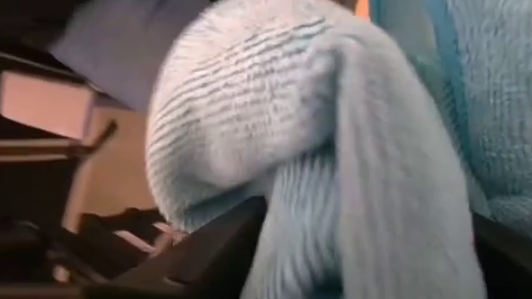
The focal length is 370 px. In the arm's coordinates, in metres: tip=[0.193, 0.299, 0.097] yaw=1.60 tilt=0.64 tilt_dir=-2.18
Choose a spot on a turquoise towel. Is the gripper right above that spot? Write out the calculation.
Turquoise towel: at (328, 169)
Going straight down, the gripper lands at: (354, 210)
Offset right in the image ≈ 0.007 m (measured in the arm's xy plane; from this camera angle, the point appears left of the landing spot)
Offset up in the image ≈ 0.014 m
Image right, in the arm's axes = (cos(yaw), sin(yaw)) = (cos(1.60), sin(1.60)) = (-0.029, 1.000)
Image up, in the arm's axes = (-sin(yaw), cos(yaw)) = (-1.000, -0.029)
Move = offset right × image right + offset up × image up = 0.007 × (-0.029, 1.000) + 0.014 × (-1.000, -0.029) = (-0.014, 0.007) m
New position = tip + move = (0.193, 0.299) + (-0.014, 0.007) = (0.179, 0.306) m
Distance to move = √((-0.014)² + 0.007²) = 0.016 m
Lined up (within 0.02 m)? 0.016 < 0.02, so yes
